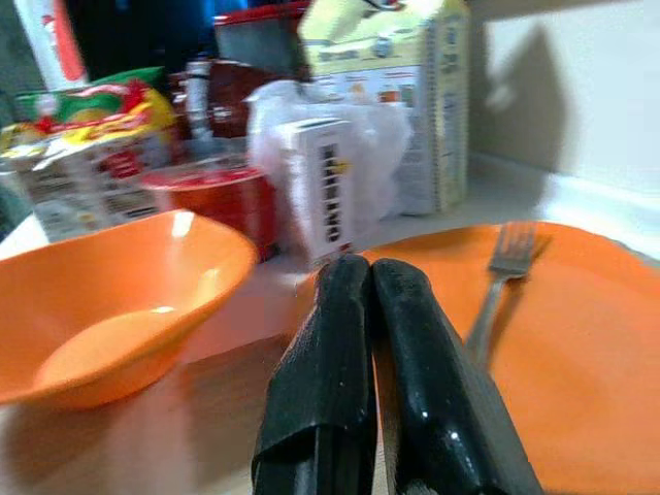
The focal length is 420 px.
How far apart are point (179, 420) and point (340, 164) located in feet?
0.693

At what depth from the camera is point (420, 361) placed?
0.202 feet

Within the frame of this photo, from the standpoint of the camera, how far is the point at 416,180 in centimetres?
41.0

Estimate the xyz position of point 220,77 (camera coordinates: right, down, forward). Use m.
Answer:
(-0.116, -0.176, 0.434)

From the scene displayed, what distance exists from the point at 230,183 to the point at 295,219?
60 millimetres

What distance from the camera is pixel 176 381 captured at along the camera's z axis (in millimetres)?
247

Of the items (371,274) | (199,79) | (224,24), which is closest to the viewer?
(371,274)

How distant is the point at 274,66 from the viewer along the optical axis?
1.558 feet

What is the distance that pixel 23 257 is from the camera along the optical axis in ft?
0.980

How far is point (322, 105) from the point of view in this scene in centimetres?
33.6

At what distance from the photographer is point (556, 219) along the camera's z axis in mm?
390

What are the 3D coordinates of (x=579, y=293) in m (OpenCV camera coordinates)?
(0.161, 0.030, 0.269)

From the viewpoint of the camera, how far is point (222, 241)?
0.299m

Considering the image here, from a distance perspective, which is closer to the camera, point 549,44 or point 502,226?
point 502,226

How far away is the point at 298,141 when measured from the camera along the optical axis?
0.306 metres

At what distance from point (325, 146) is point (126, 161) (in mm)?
204

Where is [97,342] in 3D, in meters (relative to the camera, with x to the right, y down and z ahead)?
(-0.157, 0.064, 0.279)

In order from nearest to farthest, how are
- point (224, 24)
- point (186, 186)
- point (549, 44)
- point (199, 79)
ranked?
point (186, 186)
point (549, 44)
point (199, 79)
point (224, 24)

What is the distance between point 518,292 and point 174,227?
0.856ft

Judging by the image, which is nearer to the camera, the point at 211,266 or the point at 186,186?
the point at 211,266

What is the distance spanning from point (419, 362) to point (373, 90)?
37.3 cm

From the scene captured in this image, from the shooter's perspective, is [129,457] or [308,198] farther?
[308,198]

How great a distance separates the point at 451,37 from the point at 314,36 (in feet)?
0.448
